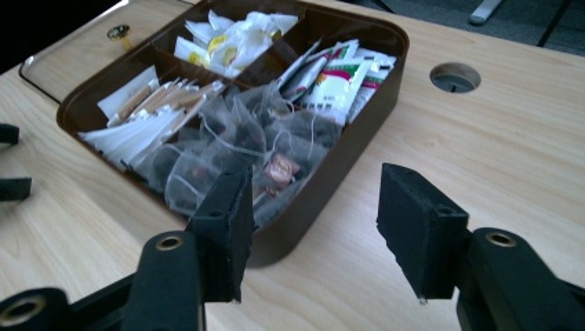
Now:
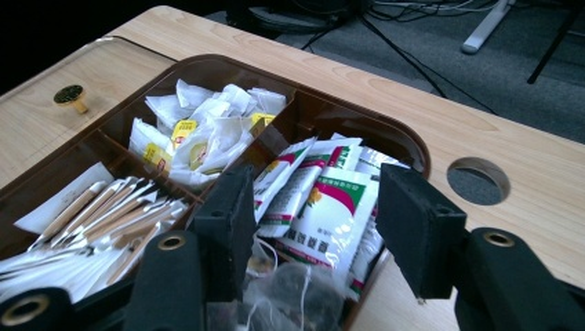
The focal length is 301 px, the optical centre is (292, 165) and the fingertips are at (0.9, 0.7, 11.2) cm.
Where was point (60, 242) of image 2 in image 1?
[129, 119]
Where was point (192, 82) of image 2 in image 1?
[221, 13]
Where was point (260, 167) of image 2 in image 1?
[277, 72]
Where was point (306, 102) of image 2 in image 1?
[316, 22]
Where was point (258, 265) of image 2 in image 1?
[281, 112]
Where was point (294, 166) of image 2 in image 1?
[305, 57]
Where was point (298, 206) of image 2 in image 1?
[309, 82]
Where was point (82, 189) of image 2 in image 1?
[141, 86]
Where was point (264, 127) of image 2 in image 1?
[280, 36]
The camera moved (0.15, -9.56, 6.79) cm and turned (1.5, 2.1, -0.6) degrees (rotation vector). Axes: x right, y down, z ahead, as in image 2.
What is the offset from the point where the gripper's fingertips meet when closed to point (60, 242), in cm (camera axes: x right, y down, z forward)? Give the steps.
Match in image 1: (129, 119)
Lens distortion: small
Corrected for the turn = (129, 119) rotated by (-1.5, -2.1, 0.6) degrees = (116, 124)
Disparity in y = 124 − 242 = -118 px
Pixels from centre = 124 − 165 = -41 px
Depth = (focal length × move down − pixels from centre × move ahead) ÷ disparity = (301 × (-9.56) − (-41) × 6.79) ÷ (-118) = (-2877.56 − (-278.39)) ÷ (-118) = -2599.17 ÷ (-118) = 22.0 cm
Right of the camera ≈ -17.2 cm
Down from the camera ≈ 5.7 cm
Offset = (right, down, depth) − fingertips = (-17.2, 5.7, 22.0) − (0.9, 0.7, 11.2) = (-18.1, 5.0, 10.8) cm
Between the fingers? no
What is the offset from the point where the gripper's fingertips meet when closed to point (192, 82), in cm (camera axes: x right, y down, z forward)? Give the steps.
Match in image 1: (221, 13)
Lens distortion: small
Corrected for the turn = (221, 13) rotated by (-1.5, -2.1, 0.6) degrees = (212, 21)
Disparity in y = 21 − 82 = -61 px
Pixels from centre = 21 − 165 = -144 px
Depth = (focal length × move down − pixels from centre × move ahead) ÷ disparity = (301 × (-9.56) − (-144) × 6.79) ÷ (-61) = (-2877.56 − (-977.76)) ÷ (-61) = -1899.8 ÷ (-61) = 31.1 cm
Right of the camera = (x − centre x) × depth ÷ focal length = (192 − 292) × 31.1 ÷ 301 = -10.3 cm
Down from the camera = (y − centre y) × depth ÷ focal length = (82 − 165) × 31.1 ÷ 301 = -8.6 cm
Offset = (right, down, depth) − fingertips = (-10.3, -8.6, 31.1) − (0.9, 0.7, 11.2) = (-11.2, -9.3, 19.9) cm
Between the fingers? no
